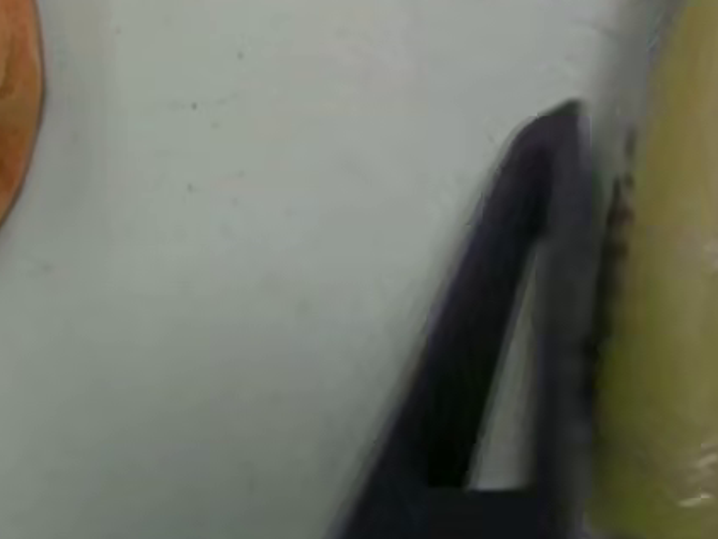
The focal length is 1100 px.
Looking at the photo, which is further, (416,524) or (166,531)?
(166,531)

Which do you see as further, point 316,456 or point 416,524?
point 316,456

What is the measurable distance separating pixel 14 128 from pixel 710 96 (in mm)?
76

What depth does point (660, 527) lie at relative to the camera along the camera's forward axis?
3.73 inches

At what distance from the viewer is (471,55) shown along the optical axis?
4.93 inches

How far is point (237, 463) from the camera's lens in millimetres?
136

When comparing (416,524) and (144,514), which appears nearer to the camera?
(416,524)

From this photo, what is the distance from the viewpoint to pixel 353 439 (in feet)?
0.437

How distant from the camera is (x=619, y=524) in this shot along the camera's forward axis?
0.096 m

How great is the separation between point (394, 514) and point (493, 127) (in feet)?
0.202

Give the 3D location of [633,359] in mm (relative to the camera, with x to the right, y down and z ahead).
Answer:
(24, 8, 96)

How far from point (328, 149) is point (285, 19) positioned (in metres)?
0.015

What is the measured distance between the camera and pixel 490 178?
126 millimetres

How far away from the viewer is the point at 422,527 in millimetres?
73

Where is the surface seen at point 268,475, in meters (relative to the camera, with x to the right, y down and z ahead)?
(-0.010, 0.024, 0.136)

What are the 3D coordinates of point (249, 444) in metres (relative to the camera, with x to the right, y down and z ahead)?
(-0.012, 0.020, 0.136)

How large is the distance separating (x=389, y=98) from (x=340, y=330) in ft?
0.089

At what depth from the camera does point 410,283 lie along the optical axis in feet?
0.425

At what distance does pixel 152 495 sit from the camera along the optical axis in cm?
13.9

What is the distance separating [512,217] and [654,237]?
15 mm

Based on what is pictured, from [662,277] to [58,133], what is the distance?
2.94 inches
